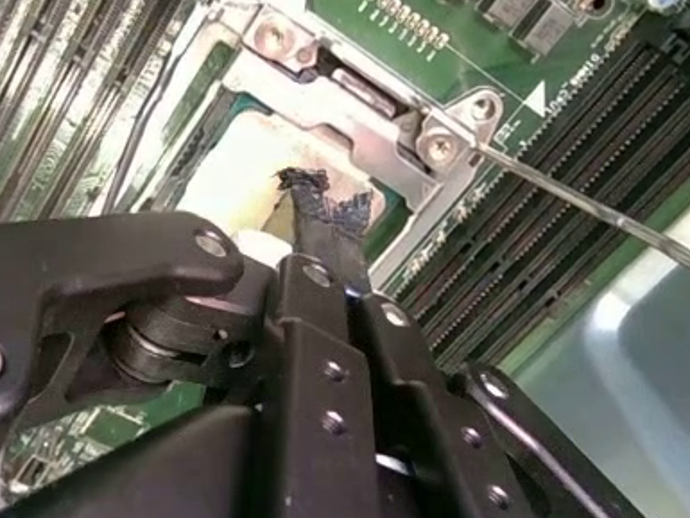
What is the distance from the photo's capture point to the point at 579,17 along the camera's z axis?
167 mm

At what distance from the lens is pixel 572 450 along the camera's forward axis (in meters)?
0.117

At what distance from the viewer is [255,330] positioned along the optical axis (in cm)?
11.5

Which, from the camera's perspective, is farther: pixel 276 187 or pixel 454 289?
pixel 454 289

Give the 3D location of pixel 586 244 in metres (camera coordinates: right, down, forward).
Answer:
(0.063, -0.004, 0.196)

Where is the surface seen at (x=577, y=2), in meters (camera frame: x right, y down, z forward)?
(0.050, -0.056, 0.164)

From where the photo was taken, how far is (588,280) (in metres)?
0.201

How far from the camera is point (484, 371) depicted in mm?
127

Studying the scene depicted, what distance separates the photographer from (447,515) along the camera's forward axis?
0.083m

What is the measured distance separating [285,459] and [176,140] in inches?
4.32

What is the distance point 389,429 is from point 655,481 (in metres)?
0.091

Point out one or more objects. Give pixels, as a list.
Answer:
- locking lever (597, 210)

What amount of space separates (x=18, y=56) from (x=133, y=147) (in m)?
0.032

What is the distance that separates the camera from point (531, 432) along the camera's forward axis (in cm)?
11.5

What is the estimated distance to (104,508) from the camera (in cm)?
6.3

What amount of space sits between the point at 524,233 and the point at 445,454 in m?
0.110

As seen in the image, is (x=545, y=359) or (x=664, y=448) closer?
(x=664, y=448)
